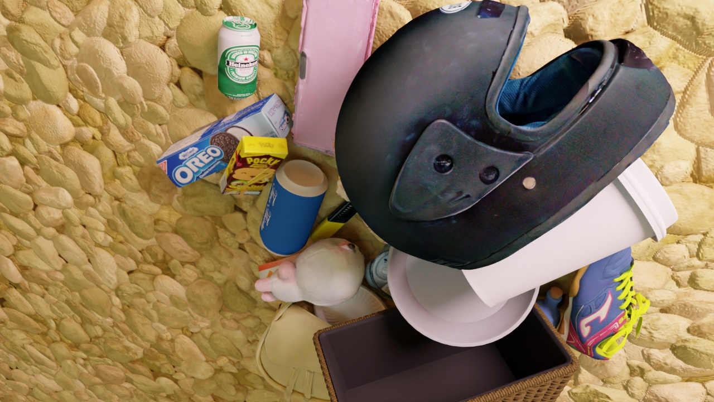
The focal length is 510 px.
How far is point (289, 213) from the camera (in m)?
0.74
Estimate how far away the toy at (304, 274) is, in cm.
82.0
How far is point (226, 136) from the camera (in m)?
0.73
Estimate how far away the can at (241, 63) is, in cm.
67.7
